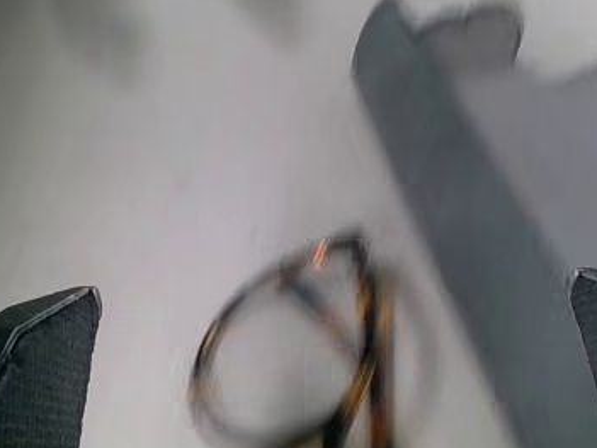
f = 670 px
Q: Give me the depth of the surface at 286,251. Use a full sentence.
A: Measured from the camera, the surface at 286,251 is 19.7 cm away.
Q: 30 cm: is the surface at 460,409 farther than that from the camera? True or false?
A: False
Q: I need to know: is the surface at 594,350 over 5 cm from the camera? True or false?
A: True
Q: What distance separates the surface at 460,409 from the surface at 386,189? Use a full sentence.
A: The distance of the surface at 460,409 from the surface at 386,189 is about 7.5 cm.
